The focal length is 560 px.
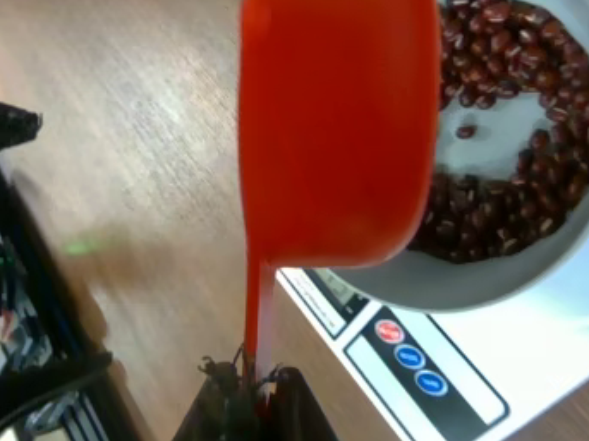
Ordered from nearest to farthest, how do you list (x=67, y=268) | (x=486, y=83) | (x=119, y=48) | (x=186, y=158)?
(x=486, y=83)
(x=186, y=158)
(x=119, y=48)
(x=67, y=268)

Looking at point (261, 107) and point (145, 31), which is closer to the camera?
point (261, 107)

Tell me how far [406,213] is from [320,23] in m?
0.032

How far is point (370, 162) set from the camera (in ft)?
0.277

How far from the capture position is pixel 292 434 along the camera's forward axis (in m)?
0.069

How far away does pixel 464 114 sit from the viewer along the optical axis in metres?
0.212

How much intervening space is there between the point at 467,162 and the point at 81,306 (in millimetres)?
374

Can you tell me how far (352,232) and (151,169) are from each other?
335 mm

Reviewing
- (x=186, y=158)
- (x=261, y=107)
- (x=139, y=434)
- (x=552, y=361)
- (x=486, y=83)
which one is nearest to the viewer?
(x=261, y=107)

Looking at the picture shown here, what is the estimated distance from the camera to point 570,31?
180 mm

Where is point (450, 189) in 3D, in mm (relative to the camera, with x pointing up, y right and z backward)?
(12, 59, -216)

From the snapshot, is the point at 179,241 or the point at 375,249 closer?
the point at 375,249

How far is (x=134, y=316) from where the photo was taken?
0.430 m

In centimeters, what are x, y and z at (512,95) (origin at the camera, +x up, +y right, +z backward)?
(4.5, 7.7, -19.9)

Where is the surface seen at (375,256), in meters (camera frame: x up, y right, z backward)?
(-0.006, 0.013, -0.089)

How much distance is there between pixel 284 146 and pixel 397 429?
229 millimetres

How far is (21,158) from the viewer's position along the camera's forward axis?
52.2 cm

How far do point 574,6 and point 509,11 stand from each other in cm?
2.4

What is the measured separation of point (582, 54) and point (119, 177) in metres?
0.336

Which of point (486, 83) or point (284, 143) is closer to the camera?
point (284, 143)

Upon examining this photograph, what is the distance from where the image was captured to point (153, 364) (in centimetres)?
42.0

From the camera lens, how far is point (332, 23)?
8.2 cm

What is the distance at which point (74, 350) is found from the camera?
1.539ft
